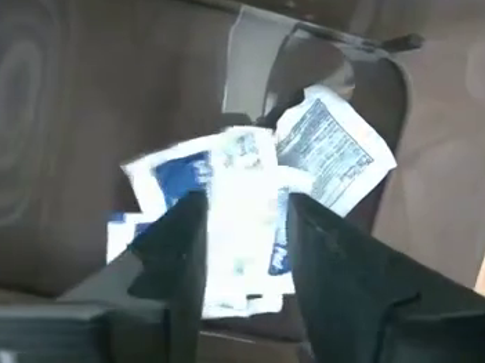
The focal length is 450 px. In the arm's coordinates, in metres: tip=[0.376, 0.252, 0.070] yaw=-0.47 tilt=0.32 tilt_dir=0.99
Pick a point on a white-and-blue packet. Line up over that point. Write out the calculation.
White-and-blue packet: pixel (239, 262)
Spot straight below the gripper: (241, 195)
Gap right in the picture ≈ 0.000 m
Gap up in the picture ≈ -0.024 m
Picture right, in the arm's axes = (cos(yaw), sin(yaw)) = (cos(-0.47), sin(-0.47)) = (0.892, -0.453)
Picture up, in the arm's axes = (-sin(yaw), cos(yaw)) = (0.453, 0.892)
Move = gap right × picture right + gap up × picture up = 0.000 × (0.892, -0.453) + (-0.024) × (0.453, 0.892) = (-0.011, -0.021) m
Goal = tip + move = (0.376, 0.252) + (-0.011, -0.021) = (0.365, 0.231) m
Length of the move = √((-0.011)² + (-0.021)²) = 0.024 m
Lined up to begin with (within 0.02 m)? 0.024 ≥ 0.02, so no
